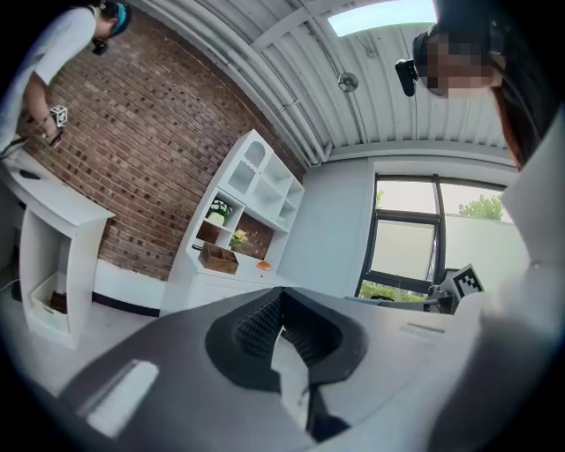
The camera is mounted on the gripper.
**Question:** What's the distance from my viewpoint to the point at column 318, row 125?
A. 1.78 m
B. 3.41 m
C. 0.93 m
**Answer:** A. 1.78 m

**Question:** What's the distance from my viewpoint to the box at pixel column 218, row 259?
A. 1.77 m
B. 0.67 m
C. 1.09 m
D. 0.41 m
**Answer:** B. 0.67 m

**Question:** What's the distance from my viewpoint to the point at column 366, row 123?
A. 1.43 m
B. 0.39 m
C. 0.75 m
D. 2.72 m
**Answer:** A. 1.43 m

**Question:** What's the distance from my viewpoint to the point at column 332, row 211?
A. 0.82 m
B. 1.76 m
**Answer:** B. 1.76 m

**Question:** What's the distance from my viewpoint to the point at column 365, row 233?
A. 0.72 m
B. 1.39 m
**Answer:** B. 1.39 m

